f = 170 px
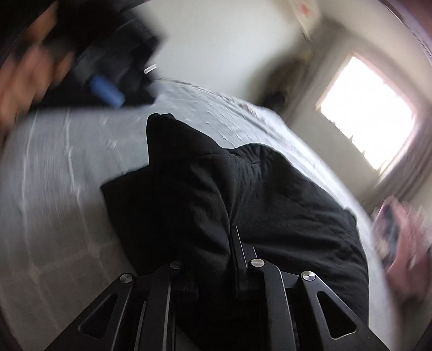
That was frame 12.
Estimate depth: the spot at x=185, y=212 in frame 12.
Around 0.099 meters
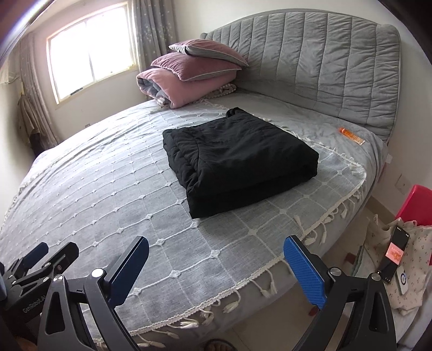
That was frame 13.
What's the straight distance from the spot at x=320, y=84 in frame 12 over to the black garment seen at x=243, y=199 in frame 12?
Around 2.605 meters
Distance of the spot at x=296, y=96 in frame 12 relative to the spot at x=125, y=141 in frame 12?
Around 2.413 meters
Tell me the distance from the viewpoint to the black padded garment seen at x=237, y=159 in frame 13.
Around 0.284 meters
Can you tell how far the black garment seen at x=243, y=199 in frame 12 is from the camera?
Around 0.149 meters
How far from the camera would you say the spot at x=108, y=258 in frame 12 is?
Around 0.099 meters
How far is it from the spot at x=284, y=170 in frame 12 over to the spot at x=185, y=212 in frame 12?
Around 0.149 meters
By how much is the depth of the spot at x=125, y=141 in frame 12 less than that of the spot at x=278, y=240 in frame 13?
0.064 meters
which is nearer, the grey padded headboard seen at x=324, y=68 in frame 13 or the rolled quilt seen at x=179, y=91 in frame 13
The grey padded headboard
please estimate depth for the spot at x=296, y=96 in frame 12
Around 1.879 meters
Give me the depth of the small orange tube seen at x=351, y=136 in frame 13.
Around 0.497 meters
